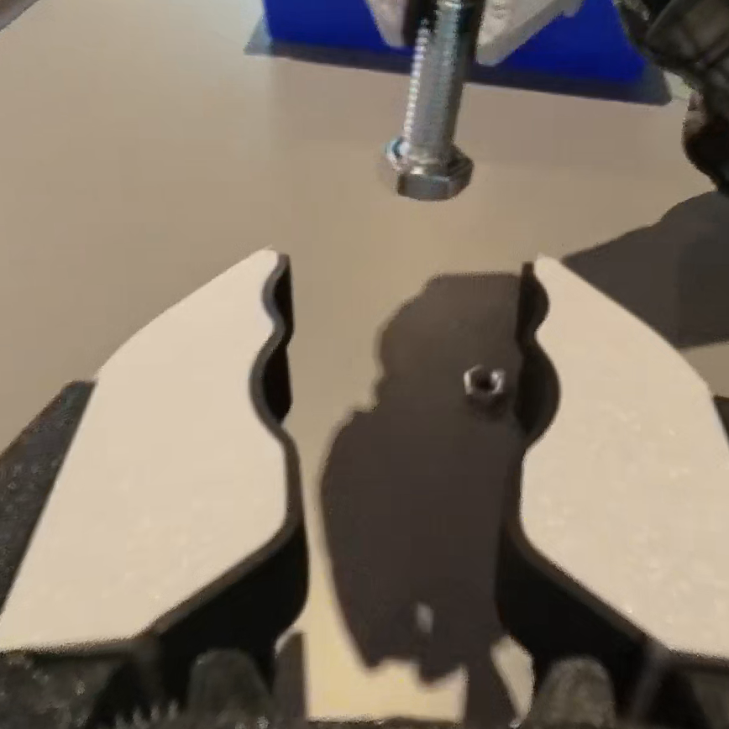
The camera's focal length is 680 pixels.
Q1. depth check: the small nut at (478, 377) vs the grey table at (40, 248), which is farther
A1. grey table

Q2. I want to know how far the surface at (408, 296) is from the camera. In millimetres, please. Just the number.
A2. 315

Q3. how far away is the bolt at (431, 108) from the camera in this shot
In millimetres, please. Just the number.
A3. 116

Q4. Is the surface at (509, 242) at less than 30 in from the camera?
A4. Yep

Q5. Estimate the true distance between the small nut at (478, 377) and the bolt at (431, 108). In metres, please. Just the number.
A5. 0.178

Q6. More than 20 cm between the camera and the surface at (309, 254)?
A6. Yep

